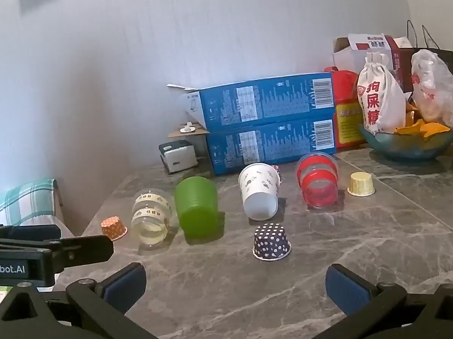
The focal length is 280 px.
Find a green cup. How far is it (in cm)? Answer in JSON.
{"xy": [196, 200], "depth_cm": 39.8}
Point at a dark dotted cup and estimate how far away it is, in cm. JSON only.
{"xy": [272, 246], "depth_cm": 32.6}
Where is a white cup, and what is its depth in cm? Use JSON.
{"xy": [259, 179], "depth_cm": 42.1}
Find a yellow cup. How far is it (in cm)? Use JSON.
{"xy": [361, 181], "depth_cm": 42.3}
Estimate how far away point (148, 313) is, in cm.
27.8
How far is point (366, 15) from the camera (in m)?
0.752
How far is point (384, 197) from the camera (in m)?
0.409
